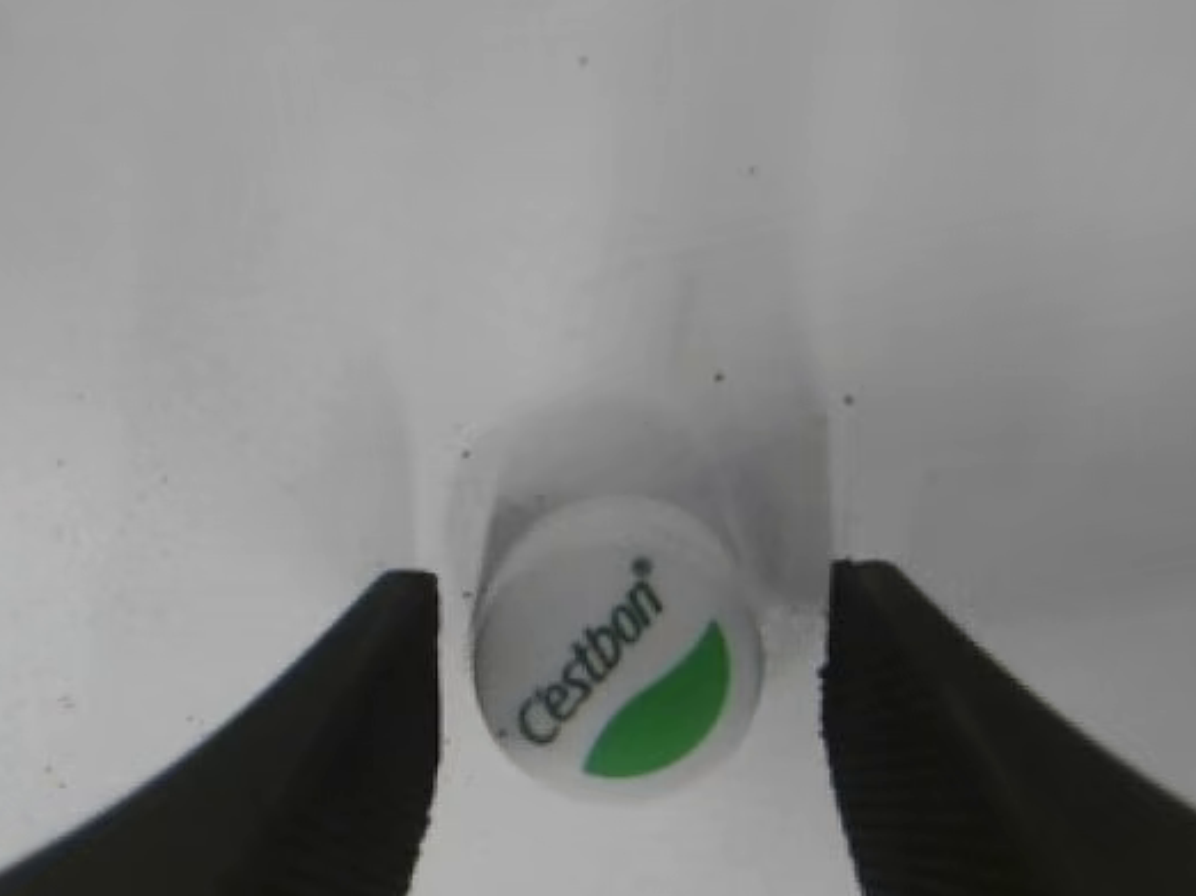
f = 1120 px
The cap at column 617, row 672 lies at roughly 4.3 inches from the camera.
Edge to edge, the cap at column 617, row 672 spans 1.1 inches.
